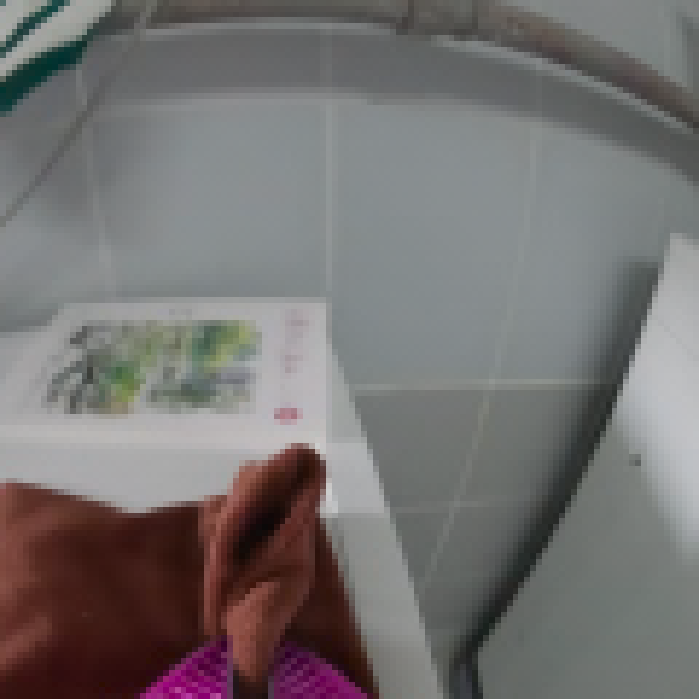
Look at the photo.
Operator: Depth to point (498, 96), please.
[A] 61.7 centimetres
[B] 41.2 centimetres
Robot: B
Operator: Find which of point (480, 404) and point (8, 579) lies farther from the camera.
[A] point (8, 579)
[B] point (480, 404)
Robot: B
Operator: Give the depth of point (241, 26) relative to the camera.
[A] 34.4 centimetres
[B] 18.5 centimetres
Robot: A
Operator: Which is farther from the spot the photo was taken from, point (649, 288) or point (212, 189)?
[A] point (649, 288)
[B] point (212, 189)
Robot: A
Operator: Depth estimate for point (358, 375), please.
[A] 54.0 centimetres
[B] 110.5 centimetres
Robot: A
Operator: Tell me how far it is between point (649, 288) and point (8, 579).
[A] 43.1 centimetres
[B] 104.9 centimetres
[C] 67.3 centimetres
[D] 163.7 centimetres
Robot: C
